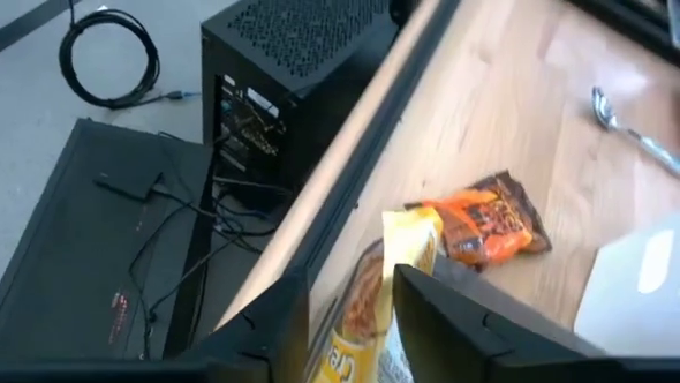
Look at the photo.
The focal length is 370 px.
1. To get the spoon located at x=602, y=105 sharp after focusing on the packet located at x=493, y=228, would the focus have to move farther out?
yes
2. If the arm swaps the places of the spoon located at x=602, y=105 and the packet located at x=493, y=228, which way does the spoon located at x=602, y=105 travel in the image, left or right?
left
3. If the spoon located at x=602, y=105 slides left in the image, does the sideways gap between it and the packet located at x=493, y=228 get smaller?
yes
